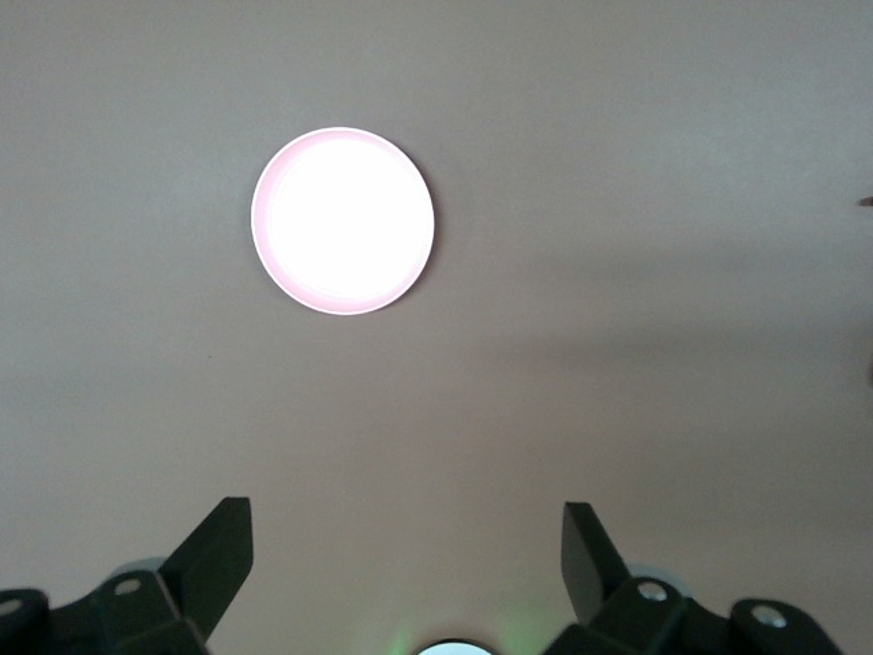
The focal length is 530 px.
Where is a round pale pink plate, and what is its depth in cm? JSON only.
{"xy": [341, 204], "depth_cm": 58.0}
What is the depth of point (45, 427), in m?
0.66
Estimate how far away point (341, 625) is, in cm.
70.9
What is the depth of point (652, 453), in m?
0.64
